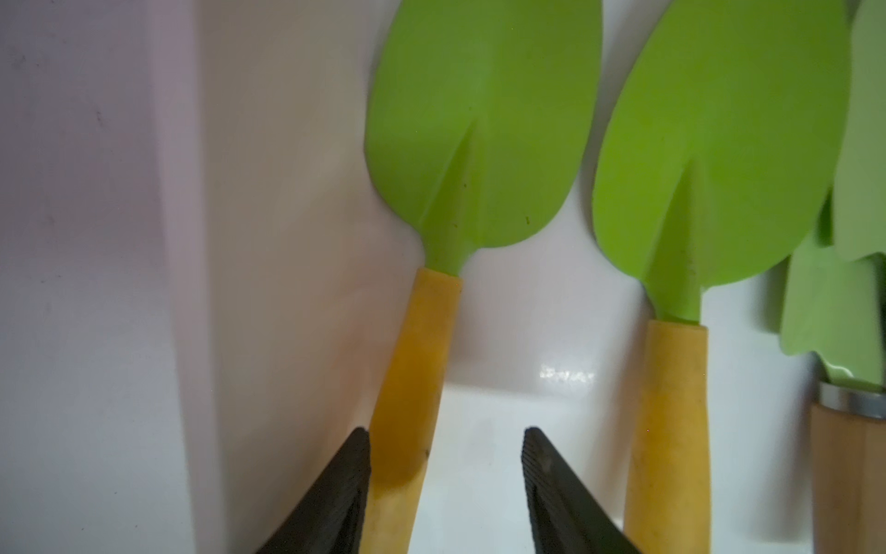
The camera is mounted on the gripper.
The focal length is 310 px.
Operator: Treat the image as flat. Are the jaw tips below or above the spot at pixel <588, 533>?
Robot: above
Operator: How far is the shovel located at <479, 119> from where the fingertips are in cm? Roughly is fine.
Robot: 10 cm
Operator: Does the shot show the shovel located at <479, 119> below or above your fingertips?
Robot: above
